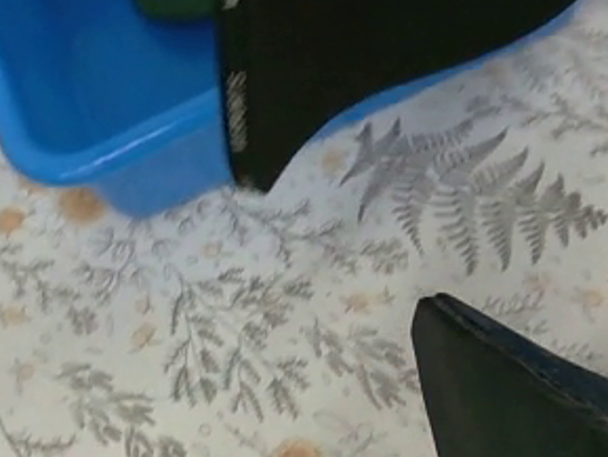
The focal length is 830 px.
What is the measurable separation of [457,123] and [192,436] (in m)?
0.256

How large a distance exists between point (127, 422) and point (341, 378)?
127 mm

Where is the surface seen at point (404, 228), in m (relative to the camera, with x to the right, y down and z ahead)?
(0.060, 0.000, 0.512)

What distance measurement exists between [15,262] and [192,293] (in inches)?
4.82

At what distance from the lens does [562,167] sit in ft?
1.713

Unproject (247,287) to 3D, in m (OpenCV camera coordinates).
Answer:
(-0.036, 0.036, 0.504)

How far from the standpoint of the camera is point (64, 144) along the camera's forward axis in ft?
1.532

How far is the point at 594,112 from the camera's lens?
53.6 centimetres

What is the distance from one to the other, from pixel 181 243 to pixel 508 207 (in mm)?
200

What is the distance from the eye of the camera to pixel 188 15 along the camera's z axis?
1.882 ft

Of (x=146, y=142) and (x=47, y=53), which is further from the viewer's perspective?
(x=47, y=53)

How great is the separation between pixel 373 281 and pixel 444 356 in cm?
36.4

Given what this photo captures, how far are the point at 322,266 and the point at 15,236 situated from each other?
0.204 m

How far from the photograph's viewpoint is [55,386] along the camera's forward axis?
48.5 centimetres

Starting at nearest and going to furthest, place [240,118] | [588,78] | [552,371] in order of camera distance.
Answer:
[552,371] < [240,118] < [588,78]

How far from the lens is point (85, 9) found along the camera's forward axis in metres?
0.602

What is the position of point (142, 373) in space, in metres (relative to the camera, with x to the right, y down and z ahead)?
(-0.097, 0.086, 0.485)

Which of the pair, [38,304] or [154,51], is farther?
[154,51]

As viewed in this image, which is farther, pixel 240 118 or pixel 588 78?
pixel 588 78

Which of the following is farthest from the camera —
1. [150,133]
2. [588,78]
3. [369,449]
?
[588,78]

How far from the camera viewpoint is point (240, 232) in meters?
0.519

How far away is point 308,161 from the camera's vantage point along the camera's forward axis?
53.7 cm

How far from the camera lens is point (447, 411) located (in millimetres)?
134
